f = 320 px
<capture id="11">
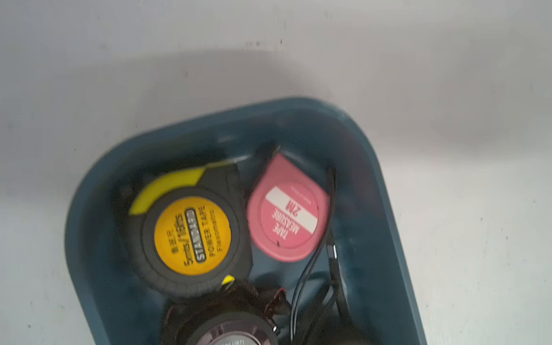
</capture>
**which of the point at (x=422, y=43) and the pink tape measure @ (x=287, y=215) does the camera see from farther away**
point at (x=422, y=43)

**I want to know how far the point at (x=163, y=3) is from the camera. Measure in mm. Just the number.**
232

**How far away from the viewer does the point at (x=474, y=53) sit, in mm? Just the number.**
316

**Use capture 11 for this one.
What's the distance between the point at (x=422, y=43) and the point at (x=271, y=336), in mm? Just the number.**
269

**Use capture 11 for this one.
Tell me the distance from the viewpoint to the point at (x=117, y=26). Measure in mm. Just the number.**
221

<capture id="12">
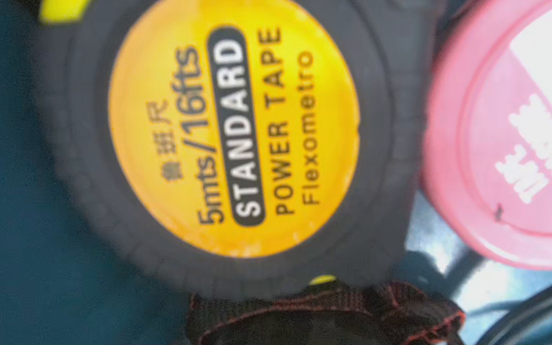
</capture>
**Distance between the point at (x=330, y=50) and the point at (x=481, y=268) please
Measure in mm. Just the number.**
80

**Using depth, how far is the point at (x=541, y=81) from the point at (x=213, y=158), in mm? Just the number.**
71

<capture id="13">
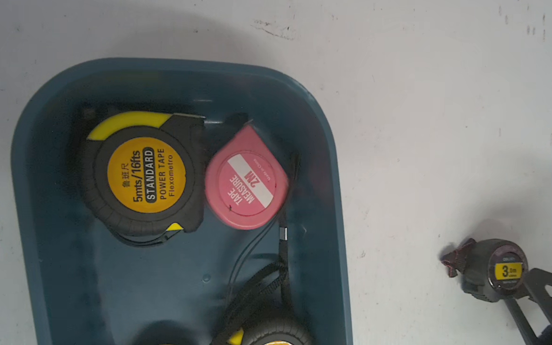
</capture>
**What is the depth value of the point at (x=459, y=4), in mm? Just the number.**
361

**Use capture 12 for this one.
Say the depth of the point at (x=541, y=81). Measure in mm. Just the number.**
67

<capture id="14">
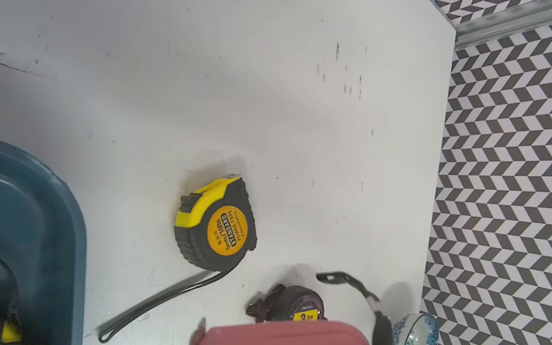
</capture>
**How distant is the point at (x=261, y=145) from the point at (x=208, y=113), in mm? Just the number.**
71

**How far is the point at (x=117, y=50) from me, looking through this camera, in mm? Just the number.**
268

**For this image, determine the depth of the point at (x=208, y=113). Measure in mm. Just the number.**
319

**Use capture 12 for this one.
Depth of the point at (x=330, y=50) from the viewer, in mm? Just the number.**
59

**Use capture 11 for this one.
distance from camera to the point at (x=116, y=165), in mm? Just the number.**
159

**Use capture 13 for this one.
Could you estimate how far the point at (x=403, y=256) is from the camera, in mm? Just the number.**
316

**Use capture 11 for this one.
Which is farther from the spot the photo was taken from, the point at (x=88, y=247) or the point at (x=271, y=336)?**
point at (x=271, y=336)

